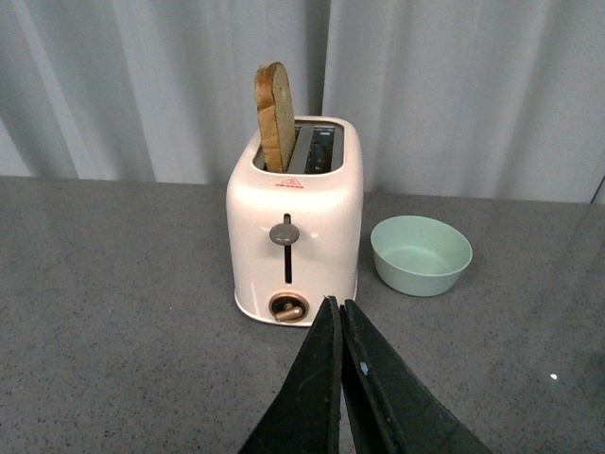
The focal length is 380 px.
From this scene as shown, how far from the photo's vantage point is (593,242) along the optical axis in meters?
0.539

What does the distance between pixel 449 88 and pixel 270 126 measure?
329mm

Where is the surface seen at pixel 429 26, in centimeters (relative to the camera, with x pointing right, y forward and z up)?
(17.1, 50.1, 27.5)

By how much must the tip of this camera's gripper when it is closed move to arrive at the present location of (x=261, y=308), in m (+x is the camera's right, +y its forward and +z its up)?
(-0.049, 0.270, -0.054)

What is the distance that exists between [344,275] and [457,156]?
365mm

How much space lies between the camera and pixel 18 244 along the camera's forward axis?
520 mm

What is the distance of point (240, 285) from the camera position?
14.70 inches

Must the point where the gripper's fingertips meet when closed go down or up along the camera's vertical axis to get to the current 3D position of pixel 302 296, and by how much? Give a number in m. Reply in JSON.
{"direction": "down", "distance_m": 0.038}

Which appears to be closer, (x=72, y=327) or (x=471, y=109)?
(x=72, y=327)

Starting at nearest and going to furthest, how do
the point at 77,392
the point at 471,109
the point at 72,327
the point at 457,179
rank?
1. the point at 77,392
2. the point at 72,327
3. the point at 471,109
4. the point at 457,179

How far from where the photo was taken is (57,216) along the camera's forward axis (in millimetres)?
585

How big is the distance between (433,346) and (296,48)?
0.416m

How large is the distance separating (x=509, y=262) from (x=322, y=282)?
11.78 inches

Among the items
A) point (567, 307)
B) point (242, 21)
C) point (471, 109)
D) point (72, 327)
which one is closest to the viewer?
point (72, 327)

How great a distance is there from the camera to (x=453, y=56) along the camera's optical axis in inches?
20.30

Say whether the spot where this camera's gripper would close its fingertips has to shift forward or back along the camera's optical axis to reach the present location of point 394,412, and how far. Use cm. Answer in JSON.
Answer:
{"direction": "back", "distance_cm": 4.0}

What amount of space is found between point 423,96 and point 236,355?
44.2 centimetres

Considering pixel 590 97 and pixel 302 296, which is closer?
pixel 302 296

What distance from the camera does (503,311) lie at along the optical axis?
42.2 centimetres

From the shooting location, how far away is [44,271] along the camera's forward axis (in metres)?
0.471

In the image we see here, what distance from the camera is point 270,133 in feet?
1.146

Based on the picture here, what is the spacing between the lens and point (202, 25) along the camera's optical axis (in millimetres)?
531

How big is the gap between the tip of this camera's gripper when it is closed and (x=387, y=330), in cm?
31.6

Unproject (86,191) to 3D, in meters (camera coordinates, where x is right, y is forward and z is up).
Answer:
(-0.375, 0.651, 0.071)

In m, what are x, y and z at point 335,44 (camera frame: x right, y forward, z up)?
(0.044, 0.502, 0.251)

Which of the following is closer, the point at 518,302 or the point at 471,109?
the point at 518,302

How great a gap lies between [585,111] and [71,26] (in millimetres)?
755
